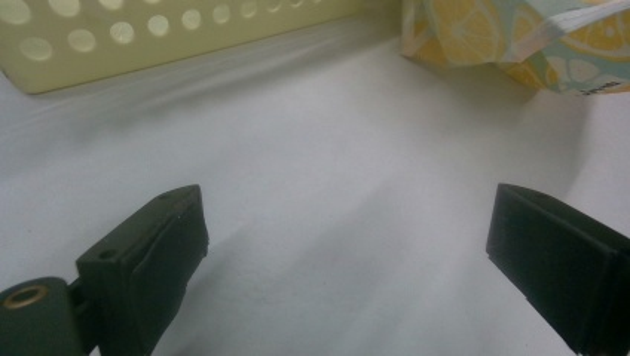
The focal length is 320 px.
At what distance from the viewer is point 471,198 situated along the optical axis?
155 millimetres

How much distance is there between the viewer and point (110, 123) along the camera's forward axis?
137 mm

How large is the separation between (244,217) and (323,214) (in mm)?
32

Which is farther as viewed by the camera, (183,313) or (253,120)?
(253,120)

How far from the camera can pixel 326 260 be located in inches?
4.91

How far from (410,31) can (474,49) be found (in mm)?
56

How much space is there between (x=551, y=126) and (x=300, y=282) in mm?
184

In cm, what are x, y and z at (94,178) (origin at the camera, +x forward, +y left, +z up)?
(12.3, 8.5, 0.0)

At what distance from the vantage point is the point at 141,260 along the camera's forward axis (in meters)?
0.06

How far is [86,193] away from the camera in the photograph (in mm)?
120

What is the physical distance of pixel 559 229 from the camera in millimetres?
69

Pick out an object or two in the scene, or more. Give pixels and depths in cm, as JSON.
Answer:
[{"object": "basket wall", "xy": [112, 45], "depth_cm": 13.6}]

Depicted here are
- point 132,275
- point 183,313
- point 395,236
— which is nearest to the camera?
point 132,275

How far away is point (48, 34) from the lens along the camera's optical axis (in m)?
0.12

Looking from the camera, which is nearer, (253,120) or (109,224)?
(109,224)

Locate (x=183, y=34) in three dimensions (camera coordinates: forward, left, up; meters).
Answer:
(0.153, 0.063, 0.068)

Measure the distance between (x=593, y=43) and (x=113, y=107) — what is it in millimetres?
209

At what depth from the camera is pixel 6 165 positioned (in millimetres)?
119
